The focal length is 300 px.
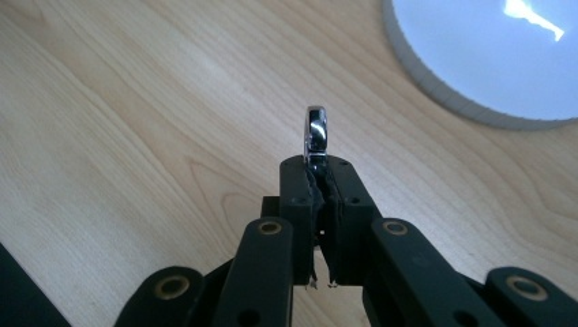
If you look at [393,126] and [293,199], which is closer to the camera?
[293,199]

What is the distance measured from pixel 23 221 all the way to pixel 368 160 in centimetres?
19.7

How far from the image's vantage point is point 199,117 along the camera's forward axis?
0.181 metres

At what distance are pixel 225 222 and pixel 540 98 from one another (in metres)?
0.201

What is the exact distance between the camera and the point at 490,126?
0.611 ft

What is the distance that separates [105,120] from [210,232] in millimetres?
94

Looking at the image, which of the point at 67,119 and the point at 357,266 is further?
the point at 67,119

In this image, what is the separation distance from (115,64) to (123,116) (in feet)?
0.122

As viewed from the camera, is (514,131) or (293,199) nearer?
(293,199)

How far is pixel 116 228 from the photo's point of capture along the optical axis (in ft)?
0.534

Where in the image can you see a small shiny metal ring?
[315, 134]

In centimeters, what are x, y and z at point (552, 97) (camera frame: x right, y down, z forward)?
(16.0, -4.0, 17.8)

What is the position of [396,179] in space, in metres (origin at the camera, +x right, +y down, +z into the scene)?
(0.064, 0.009, 0.175)

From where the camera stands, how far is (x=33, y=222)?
16.2cm

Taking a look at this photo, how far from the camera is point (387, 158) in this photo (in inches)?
7.02

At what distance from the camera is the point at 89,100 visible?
182 mm

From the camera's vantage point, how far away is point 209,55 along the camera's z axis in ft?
0.630

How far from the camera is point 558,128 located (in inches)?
7.39
